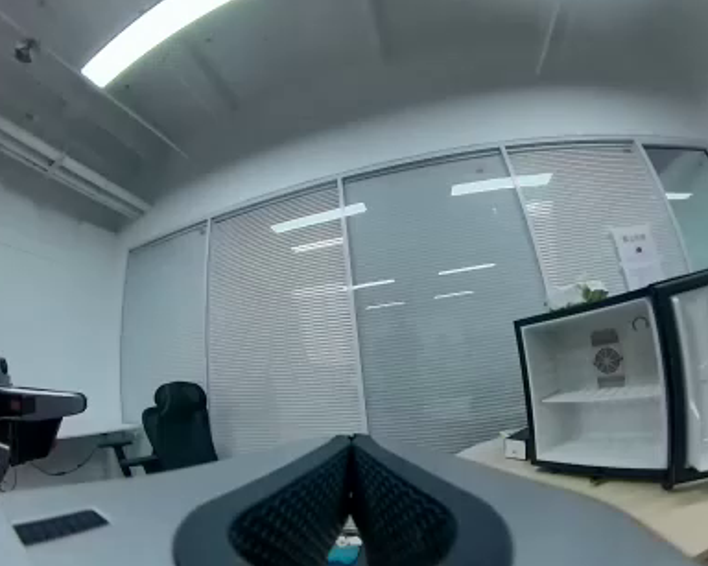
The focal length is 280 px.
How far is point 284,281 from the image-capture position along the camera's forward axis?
1.807m

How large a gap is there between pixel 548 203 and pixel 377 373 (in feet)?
4.833

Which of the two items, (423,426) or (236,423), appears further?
(236,423)

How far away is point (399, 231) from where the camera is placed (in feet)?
5.589

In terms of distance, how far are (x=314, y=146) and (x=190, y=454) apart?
2263 millimetres

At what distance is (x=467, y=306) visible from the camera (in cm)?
148.1

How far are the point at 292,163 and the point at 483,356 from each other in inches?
74.54

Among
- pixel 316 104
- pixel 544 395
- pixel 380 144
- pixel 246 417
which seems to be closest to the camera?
pixel 544 395

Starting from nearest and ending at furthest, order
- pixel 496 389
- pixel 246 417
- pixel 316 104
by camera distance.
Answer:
pixel 496 389, pixel 246 417, pixel 316 104

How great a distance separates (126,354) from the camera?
80.87 inches

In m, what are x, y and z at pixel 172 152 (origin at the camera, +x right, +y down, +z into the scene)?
(-1.974, -1.459, 2.628)

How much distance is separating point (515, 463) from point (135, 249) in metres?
3.307

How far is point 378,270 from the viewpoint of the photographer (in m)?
1.669

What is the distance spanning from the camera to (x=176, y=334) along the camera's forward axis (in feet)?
6.368

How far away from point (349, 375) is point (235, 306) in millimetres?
939

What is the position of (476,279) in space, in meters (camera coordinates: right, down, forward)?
(0.693, -0.027, 1.507)

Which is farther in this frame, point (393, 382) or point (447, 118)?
point (447, 118)

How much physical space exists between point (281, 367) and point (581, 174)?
233.2 cm

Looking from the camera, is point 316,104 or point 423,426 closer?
point 423,426

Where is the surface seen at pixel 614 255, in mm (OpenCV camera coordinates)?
(1558, -194, 1312)

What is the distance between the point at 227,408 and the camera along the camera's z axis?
167.1 centimetres

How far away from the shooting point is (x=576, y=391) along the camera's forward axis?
733mm

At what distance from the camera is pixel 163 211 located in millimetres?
2387
